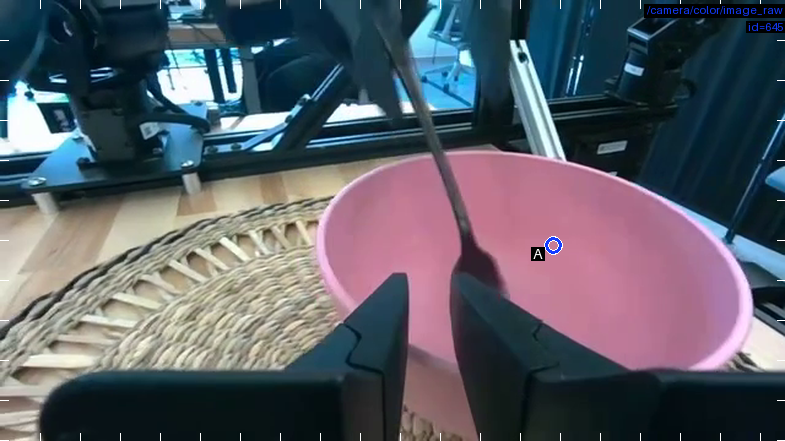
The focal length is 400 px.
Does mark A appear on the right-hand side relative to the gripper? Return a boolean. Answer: true
